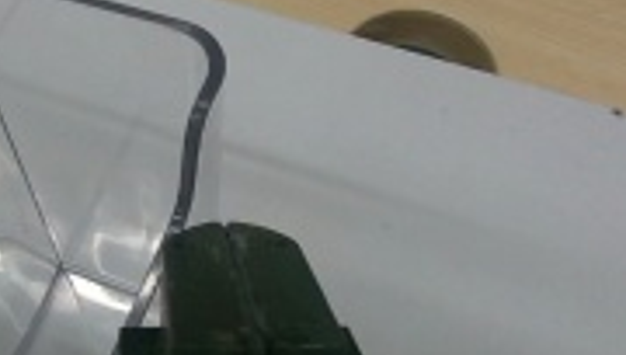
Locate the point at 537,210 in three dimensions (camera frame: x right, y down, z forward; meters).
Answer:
(0.056, 0.009, 0.211)

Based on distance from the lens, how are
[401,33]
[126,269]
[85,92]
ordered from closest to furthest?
1. [126,269]
2. [85,92]
3. [401,33]

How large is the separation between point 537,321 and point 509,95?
0.067 m

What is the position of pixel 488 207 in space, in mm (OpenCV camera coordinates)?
(44, 8, 210)

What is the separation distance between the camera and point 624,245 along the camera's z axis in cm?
20.8

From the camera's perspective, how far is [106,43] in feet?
0.737

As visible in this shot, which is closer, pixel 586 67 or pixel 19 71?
pixel 19 71

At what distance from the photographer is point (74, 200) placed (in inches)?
7.73

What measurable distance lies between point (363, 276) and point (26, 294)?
0.085 meters

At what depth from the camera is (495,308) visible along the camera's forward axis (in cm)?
19.6

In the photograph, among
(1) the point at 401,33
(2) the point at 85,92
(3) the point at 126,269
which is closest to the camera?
(3) the point at 126,269

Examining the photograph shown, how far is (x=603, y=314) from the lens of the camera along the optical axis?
19.8 centimetres

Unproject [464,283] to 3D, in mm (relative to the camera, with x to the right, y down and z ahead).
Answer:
(36, 27, 198)

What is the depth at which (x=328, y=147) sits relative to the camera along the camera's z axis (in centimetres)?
21.4

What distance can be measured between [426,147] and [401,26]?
69 millimetres

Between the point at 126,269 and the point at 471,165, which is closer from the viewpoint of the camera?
the point at 126,269

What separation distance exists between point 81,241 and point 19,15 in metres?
0.083

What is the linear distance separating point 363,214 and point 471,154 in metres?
0.035

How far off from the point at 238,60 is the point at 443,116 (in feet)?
0.197

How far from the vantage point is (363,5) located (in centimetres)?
27.4

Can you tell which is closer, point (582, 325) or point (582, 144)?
point (582, 325)

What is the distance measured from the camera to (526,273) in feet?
0.661

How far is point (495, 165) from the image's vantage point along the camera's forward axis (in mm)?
217
